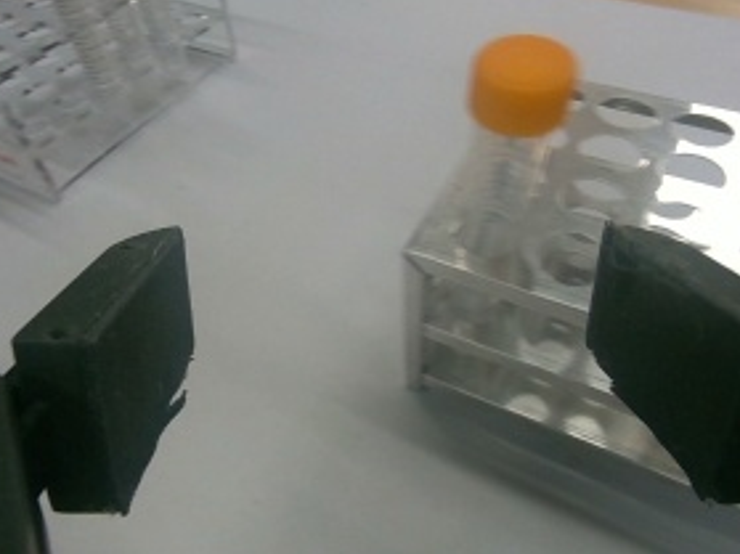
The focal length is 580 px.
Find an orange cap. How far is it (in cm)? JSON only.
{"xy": [523, 75], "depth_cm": 11.1}
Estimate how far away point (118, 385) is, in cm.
7.4
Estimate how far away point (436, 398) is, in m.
0.207
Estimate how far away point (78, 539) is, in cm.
18.4
